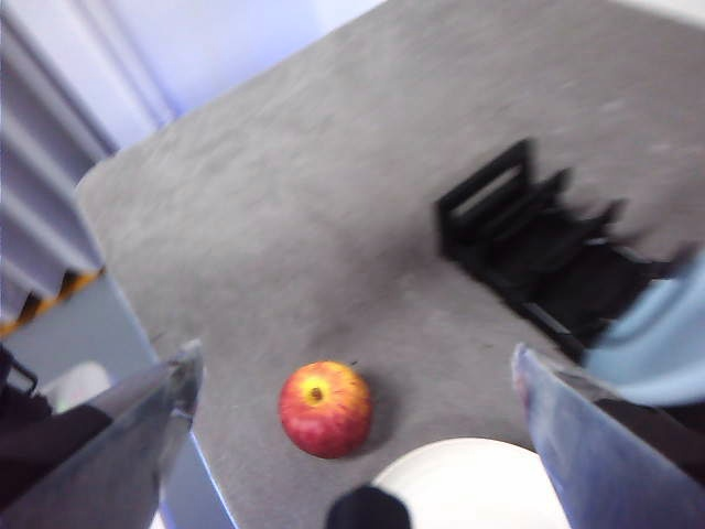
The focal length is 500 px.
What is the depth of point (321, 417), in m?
0.374
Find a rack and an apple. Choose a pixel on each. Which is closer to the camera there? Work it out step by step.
Rack: at (541, 249), depth ≈ 46.8 cm
Apple: at (326, 407), depth ≈ 37.6 cm
Compare the depths: 37.6 < 46.8
Answer: apple
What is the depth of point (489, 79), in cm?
65.7
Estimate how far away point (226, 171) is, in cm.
65.4
